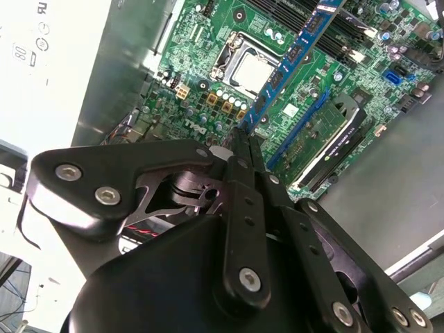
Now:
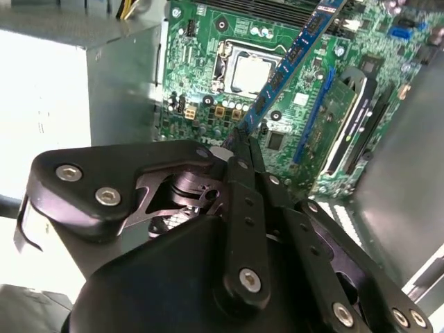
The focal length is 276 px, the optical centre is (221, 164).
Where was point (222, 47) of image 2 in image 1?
[233, 37]
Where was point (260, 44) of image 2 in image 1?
[270, 47]
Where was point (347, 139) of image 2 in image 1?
[325, 159]
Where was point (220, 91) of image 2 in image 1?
[218, 80]
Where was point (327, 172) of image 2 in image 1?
[298, 184]
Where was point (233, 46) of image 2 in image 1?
[244, 40]
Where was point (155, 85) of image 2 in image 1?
[154, 54]
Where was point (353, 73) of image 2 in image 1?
[346, 100]
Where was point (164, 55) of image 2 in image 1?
[172, 25]
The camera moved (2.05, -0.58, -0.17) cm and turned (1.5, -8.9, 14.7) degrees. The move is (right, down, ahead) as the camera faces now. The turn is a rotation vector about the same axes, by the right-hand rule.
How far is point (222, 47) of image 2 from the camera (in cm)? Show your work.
Same point in image 1: (233, 37)
Lens distortion: small
Corrected for the turn = (233, 37) rotated by (-1.5, 8.9, -14.7) degrees = (244, 40)
Disparity in x = 244 - 222 = 22 px
Pixels from centre = 244 - 221 = 23 px
Depth = (focal length * move right - pixels from centre * move ahead) / disparity = (276 * 2.05 - 23 * (-0.17)) / 22 = (565.8 - (-3.91)) / 22 = 569.71 / 22 = 25.9 cm
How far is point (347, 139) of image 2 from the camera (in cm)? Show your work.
Same point in image 1: (325, 159)
Lens distortion: small
Corrected for the turn = (325, 159) rotated by (-1.5, 8.9, -14.7) degrees = (373, 132)
Disparity in x = 373 - 347 = 26 px
Pixels from centre = 373 - 221 = 152 px
Depth = (focal length * move right - pixels from centre * move ahead) / disparity = (276 * 2.05 - 152 * (-0.17)) / 26 = (565.8 - (-25.84)) / 26 = 591.64 / 26 = 22.8 cm
